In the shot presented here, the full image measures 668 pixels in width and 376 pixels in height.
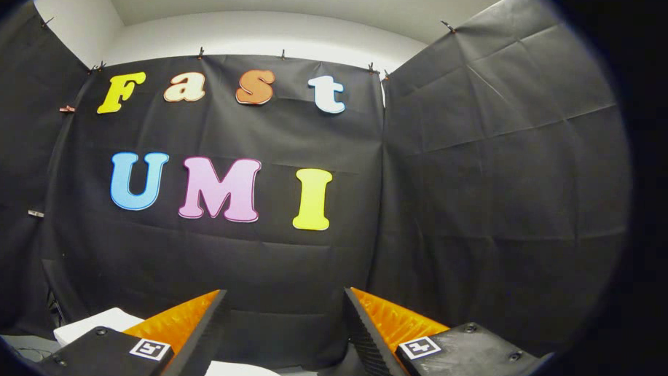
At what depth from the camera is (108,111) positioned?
81.9 cm

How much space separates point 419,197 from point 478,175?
0.979 feet

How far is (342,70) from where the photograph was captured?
130.2 centimetres

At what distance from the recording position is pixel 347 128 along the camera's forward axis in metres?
1.210

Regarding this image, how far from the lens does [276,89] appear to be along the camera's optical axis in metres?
1.150

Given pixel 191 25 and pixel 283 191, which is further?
pixel 191 25

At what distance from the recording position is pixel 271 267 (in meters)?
0.939

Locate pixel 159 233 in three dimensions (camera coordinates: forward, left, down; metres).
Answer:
(0.814, 0.747, 0.229)

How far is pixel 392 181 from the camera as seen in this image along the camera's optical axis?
3.718ft

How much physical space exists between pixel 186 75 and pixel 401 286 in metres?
1.657

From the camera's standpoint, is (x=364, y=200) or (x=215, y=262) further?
(x=364, y=200)

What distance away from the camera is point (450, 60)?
84.6cm

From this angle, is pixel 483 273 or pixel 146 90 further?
pixel 146 90

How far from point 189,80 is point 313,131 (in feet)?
2.586

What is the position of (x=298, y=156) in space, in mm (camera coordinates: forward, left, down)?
(1097, 164, -170)

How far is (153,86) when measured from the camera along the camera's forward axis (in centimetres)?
94.5

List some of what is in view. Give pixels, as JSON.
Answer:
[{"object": "white tank", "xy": [106, 318]}]

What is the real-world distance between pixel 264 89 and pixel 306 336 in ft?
4.764
